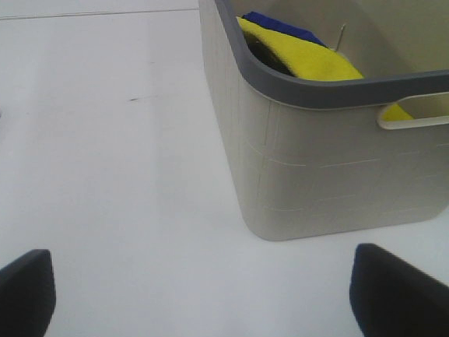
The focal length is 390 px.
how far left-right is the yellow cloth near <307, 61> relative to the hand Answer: 110 millimeters to the right
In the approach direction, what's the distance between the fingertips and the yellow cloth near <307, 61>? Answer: about 289 millimeters
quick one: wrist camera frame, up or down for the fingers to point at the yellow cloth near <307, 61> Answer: up
